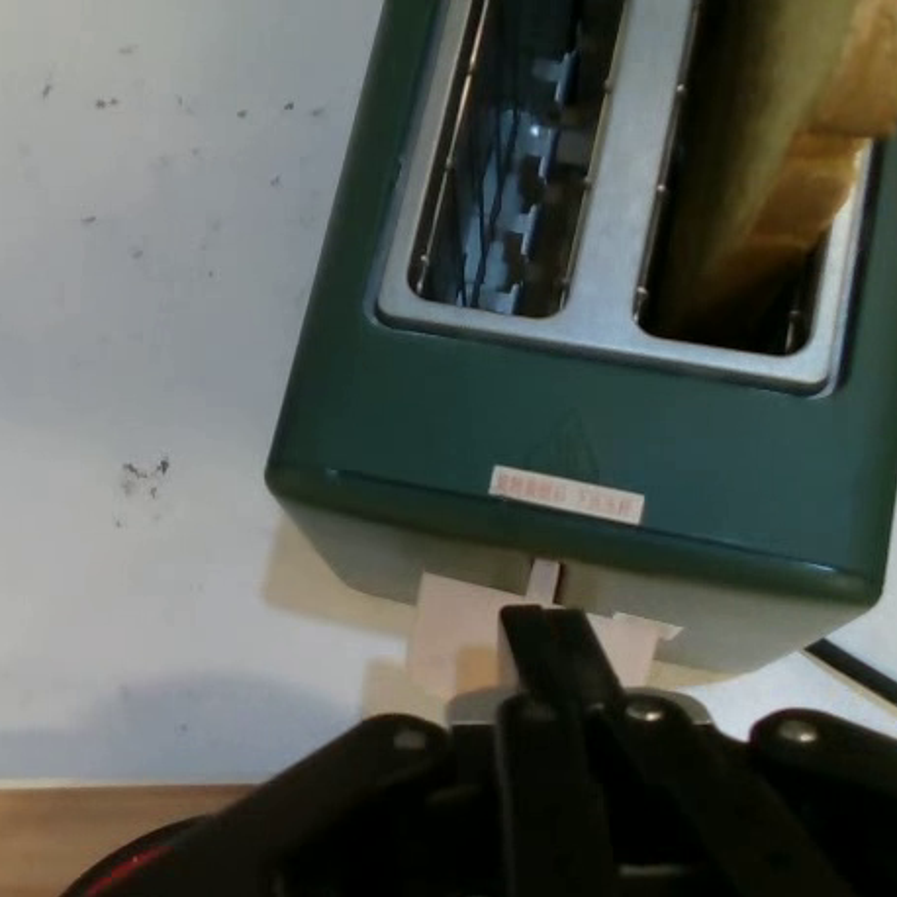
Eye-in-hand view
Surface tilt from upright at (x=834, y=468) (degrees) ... 88 deg
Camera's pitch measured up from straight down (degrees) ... 15 deg
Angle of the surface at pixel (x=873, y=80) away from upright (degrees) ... 37 deg
